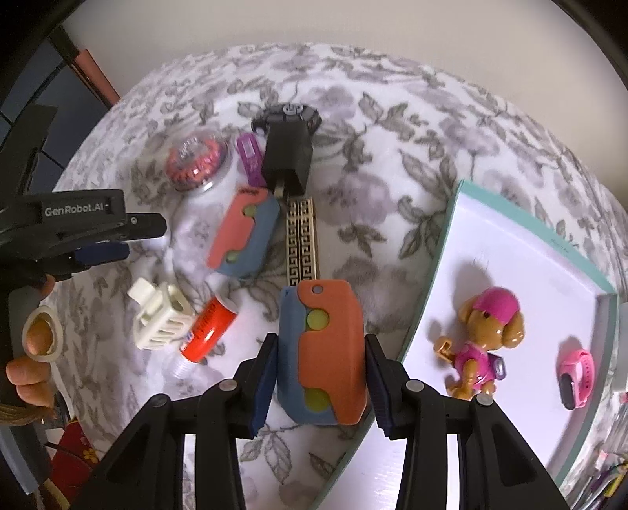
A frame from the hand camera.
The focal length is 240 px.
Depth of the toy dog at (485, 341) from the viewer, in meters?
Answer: 0.116 meters.
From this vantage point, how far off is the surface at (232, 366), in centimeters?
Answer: 16.2 centimeters.
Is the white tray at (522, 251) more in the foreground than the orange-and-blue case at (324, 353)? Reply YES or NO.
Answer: NO.
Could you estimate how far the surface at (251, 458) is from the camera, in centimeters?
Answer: 14.1 centimeters.
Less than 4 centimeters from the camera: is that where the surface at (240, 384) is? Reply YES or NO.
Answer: NO.
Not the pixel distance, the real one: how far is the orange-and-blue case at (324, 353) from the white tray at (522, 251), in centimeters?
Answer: 18.6 centimeters.
